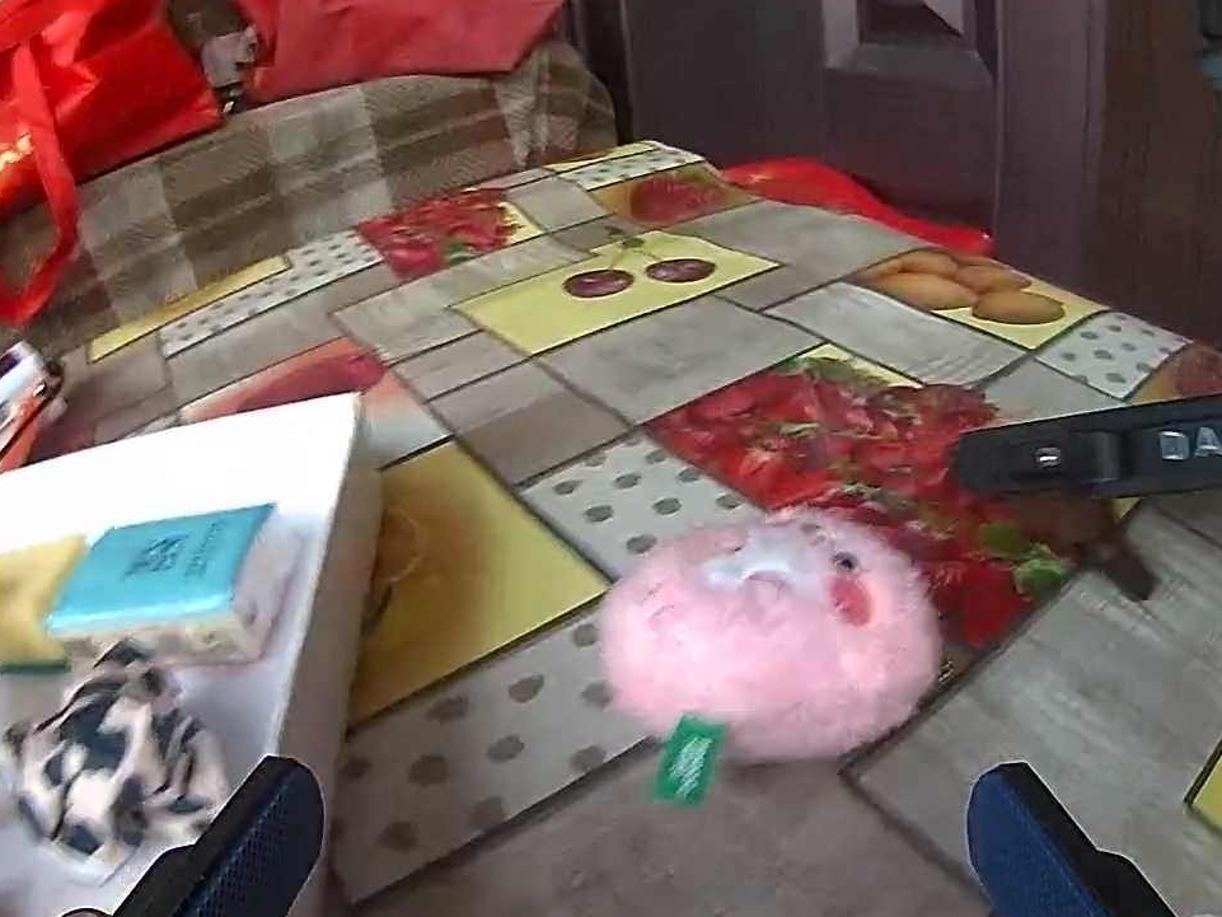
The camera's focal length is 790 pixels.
Q1. Suppose a robot labels objects in order along a horizontal pass, and the pink plush ball gets a later label than the blue tissue pack. Did it start at the left or right?
A1. left

Q2. Does the blue tissue pack come after or before the image centre in a right-to-left scan?
A2. after

Q3. Is the right half of the image free of the part of the spotted cloth at (108, 751)?
A3. yes

